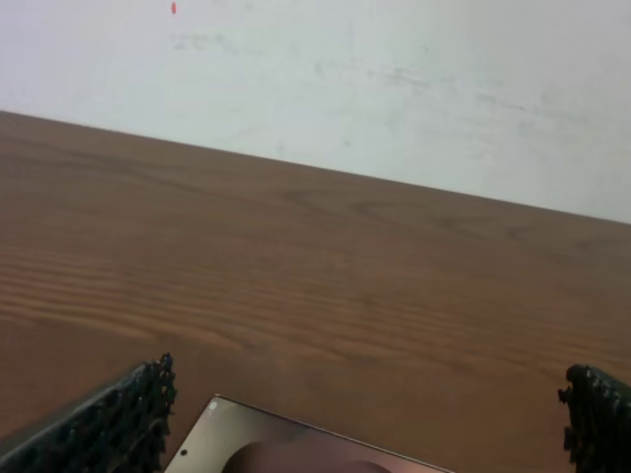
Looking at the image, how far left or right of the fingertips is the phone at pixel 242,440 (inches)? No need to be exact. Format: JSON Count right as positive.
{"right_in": -3}
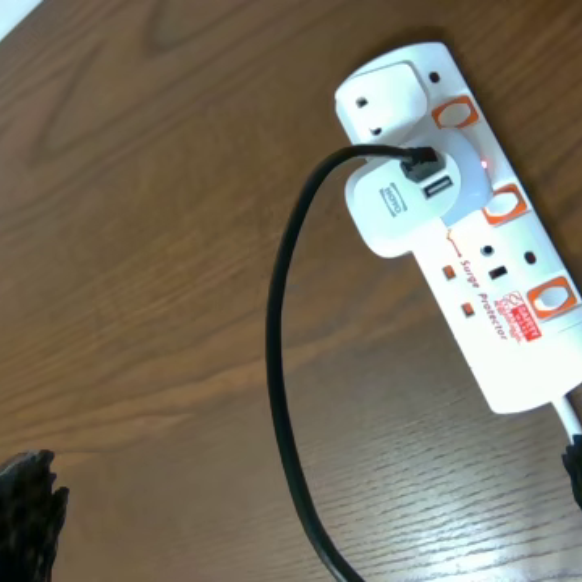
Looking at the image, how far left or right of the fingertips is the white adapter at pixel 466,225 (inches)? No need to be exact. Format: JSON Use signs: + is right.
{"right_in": 4}
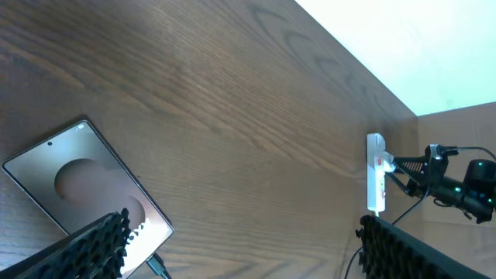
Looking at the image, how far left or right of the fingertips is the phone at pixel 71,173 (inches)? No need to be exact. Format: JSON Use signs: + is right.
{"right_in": -7}
